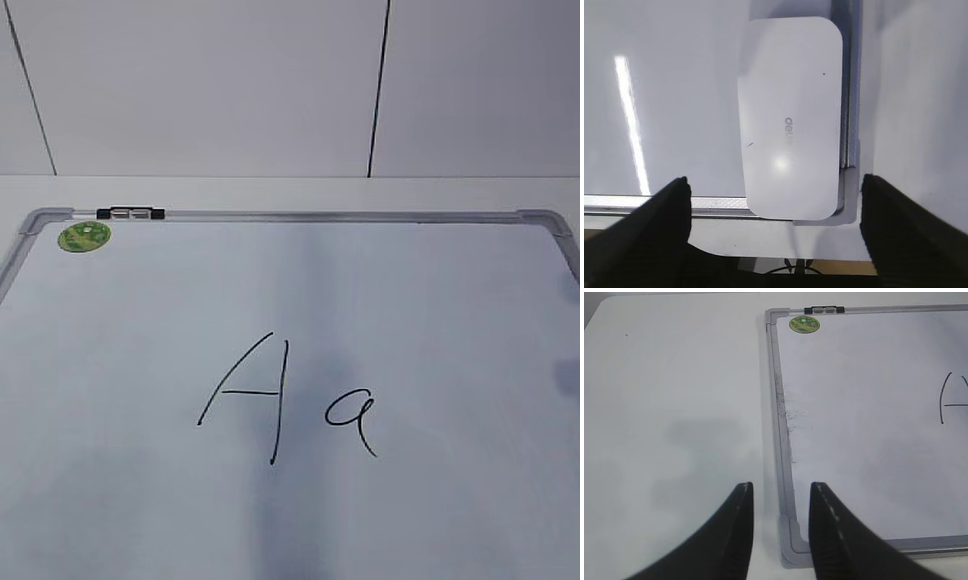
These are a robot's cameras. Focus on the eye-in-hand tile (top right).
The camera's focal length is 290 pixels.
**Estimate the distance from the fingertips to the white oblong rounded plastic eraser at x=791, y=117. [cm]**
6.8 cm

